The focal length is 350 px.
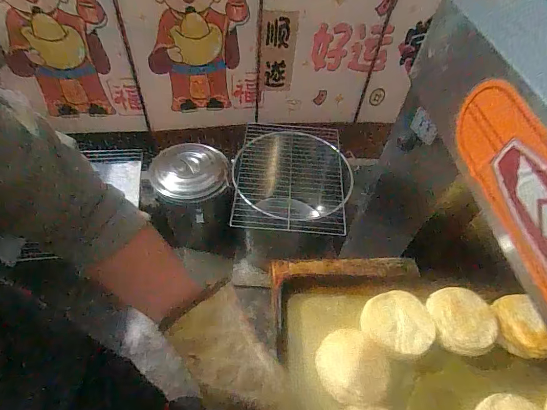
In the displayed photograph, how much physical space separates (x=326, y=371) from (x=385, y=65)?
144.5 centimetres

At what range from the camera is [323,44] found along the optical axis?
4.883ft

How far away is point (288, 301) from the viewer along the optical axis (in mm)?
590

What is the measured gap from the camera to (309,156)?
1569mm

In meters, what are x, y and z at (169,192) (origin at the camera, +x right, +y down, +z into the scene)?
(-0.419, -0.051, 1.396)

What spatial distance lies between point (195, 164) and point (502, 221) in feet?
4.14

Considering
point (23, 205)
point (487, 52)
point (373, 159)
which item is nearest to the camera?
point (23, 205)

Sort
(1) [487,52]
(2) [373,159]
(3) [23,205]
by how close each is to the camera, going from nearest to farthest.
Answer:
(3) [23,205] < (1) [487,52] < (2) [373,159]

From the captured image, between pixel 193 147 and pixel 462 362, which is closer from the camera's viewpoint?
pixel 462 362

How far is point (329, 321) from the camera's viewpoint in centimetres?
57.5

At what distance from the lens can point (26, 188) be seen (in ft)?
1.24

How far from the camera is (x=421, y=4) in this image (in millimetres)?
1330

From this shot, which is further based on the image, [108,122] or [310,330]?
[108,122]

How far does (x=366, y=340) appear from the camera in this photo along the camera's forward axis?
51.1 cm

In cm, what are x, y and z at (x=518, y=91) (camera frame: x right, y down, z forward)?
(23.2, -10.8, 32.8)

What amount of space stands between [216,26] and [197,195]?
2.117ft

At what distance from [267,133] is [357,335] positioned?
113.4 centimetres

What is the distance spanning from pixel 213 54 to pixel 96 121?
1.977 ft

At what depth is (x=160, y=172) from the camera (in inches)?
57.84

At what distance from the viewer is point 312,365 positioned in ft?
1.78

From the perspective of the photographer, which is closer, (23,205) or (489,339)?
(23,205)

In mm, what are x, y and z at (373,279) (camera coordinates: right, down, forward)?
(171, 127, 588)

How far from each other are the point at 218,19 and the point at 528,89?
4.131ft
